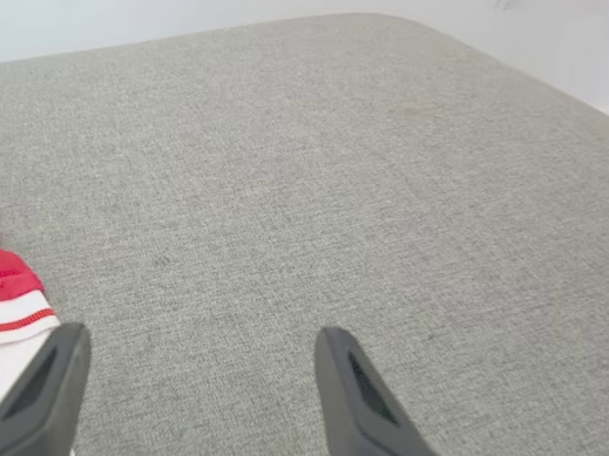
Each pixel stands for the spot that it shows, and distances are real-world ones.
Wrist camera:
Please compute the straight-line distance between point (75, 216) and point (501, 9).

723 mm

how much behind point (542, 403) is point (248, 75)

165 mm

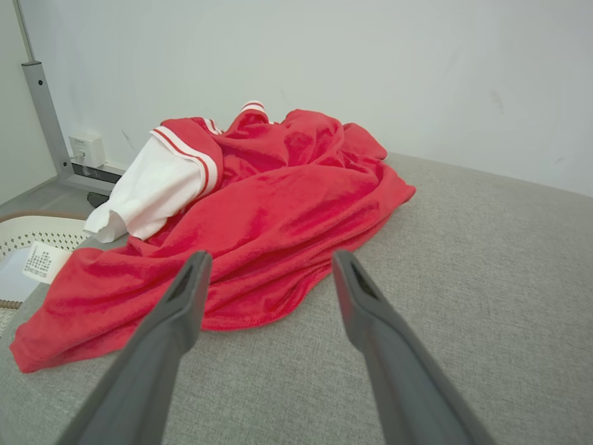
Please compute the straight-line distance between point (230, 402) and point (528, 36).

702 mm

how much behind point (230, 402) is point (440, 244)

98 mm

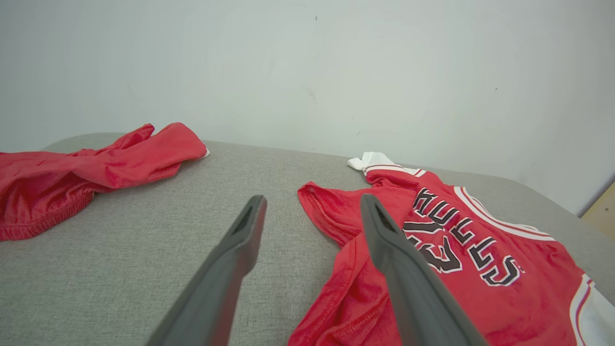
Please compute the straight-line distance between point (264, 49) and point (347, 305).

529 mm

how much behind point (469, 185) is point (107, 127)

133 mm

